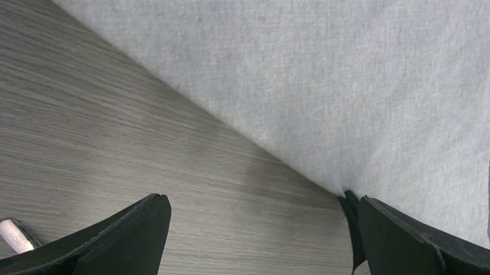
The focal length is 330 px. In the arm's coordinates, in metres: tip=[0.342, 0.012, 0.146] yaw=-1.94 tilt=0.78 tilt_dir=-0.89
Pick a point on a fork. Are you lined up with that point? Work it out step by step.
Fork: pixel (15, 234)
Where the gripper would land if lowered vertically: (190, 151)
Error right in the picture ~ -0.121 m
Error up in the picture ~ -0.047 m
Picture right, in the arm's axes = (cos(yaw), sin(yaw)) = (cos(-1.94), sin(-1.94)) = (-0.361, -0.933)
Picture up, in the arm's axes = (-sin(yaw), cos(yaw)) = (0.933, -0.361)
Move = error right * picture right + error up * picture up = -0.121 * (-0.361, -0.933) + (-0.047) * (0.933, -0.361) = (0.000, 0.130) m
Goal = tip + move = (0.342, 0.012) + (0.000, 0.130) = (0.342, 0.142) m
Distance to move = sqrt(0.000**2 + 0.130**2) = 0.130 m
Lined up (within 0.02 m)? 0.130 >= 0.02, so no
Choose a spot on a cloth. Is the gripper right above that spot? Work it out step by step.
Cloth: pixel (351, 64)
Where the gripper would land if lowered vertically: (190, 151)
Error right in the picture ~ 0.155 m
Error up in the picture ~ 0.072 m
Picture right, in the arm's axes = (cos(yaw), sin(yaw)) = (cos(-1.94), sin(-1.94)) = (-0.361, -0.933)
Picture up, in the arm's axes = (-sin(yaw), cos(yaw)) = (0.933, -0.361)
Move = error right * picture right + error up * picture up = 0.155 * (-0.361, -0.933) + 0.072 * (0.933, -0.361) = (0.011, -0.171) m
Goal = tip + move = (0.342, 0.012) + (0.011, -0.171) = (0.353, -0.159) m
Distance to move = sqrt(0.011**2 + (-0.171)**2) = 0.171 m
Lined up (within 0.02 m)? 0.171 >= 0.02, so no
